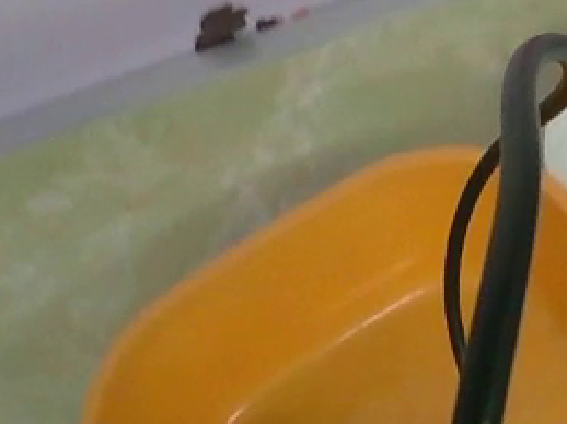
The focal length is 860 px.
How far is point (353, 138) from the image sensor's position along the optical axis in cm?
36.9

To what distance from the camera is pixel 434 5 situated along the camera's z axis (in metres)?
0.400

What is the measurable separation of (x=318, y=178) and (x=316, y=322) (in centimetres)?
8.2

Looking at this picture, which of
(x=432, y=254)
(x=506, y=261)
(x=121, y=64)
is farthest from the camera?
(x=121, y=64)

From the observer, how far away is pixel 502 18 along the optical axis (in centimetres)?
38.5

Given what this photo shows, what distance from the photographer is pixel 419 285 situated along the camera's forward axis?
30.3 centimetres

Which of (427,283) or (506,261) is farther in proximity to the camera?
(427,283)

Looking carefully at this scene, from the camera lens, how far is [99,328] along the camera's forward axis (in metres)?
0.351

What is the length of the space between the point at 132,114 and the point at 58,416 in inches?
5.66

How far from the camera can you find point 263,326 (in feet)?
0.948

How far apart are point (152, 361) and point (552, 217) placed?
13.0 cm

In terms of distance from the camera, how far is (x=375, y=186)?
10.68 inches

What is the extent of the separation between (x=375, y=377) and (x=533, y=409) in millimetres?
56

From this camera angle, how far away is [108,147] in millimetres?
404

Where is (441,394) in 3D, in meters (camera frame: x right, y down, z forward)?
(0.054, 0.063, 0.288)

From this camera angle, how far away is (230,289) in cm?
27.4

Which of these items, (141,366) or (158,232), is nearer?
(141,366)

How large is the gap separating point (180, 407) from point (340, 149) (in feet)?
0.448

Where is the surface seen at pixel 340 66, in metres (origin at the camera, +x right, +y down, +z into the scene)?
(0.026, -0.065, 0.394)

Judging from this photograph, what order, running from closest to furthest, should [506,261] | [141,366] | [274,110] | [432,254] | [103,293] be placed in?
[506,261] → [141,366] → [432,254] → [103,293] → [274,110]

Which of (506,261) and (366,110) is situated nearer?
(506,261)

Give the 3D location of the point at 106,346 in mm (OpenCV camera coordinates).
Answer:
(-68, 53, 346)

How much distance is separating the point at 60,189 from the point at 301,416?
6.43 inches
